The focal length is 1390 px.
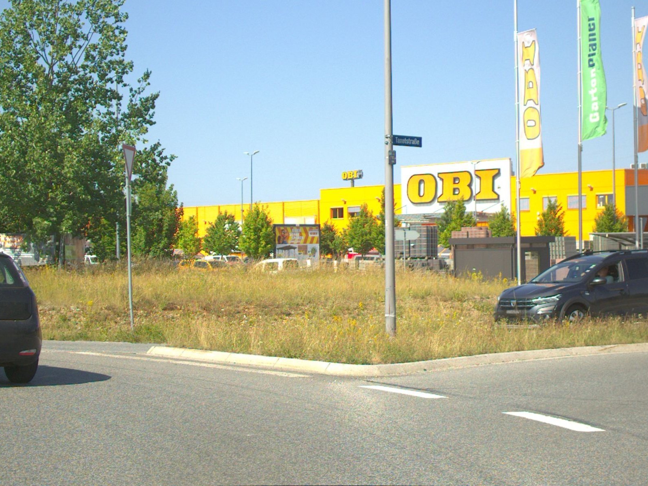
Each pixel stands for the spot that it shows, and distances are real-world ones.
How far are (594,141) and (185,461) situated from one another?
35976 mm

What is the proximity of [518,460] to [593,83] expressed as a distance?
3558 centimetres

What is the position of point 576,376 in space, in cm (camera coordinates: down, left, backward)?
(162, -310, -1699)

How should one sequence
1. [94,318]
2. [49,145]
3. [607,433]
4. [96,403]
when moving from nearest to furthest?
1. [607,433]
2. [96,403]
3. [94,318]
4. [49,145]

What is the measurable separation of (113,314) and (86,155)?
39.2ft

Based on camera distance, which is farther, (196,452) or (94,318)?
(94,318)

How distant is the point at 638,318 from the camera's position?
24742 mm

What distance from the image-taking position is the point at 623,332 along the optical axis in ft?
73.7

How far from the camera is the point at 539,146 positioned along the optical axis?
41294mm

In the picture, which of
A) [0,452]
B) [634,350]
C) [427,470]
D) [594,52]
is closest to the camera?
[427,470]

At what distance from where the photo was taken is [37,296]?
14.0 meters

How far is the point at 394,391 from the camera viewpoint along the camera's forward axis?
14.2m

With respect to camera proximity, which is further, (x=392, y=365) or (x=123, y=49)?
(x=123, y=49)

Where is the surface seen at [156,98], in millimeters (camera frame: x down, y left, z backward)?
(-4544, 5282, -43819)

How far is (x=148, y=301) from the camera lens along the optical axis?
29948 mm

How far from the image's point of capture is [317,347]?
1822 centimetres

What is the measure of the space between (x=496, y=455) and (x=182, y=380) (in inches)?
247

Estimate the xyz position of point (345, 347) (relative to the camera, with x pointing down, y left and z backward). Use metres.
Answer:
(1.35, -0.27, -18.02)

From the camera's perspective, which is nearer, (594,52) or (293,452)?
(293,452)

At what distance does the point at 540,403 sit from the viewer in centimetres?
1312

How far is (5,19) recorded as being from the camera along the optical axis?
136 feet

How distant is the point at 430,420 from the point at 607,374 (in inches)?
249

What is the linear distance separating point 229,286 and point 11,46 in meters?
15.3
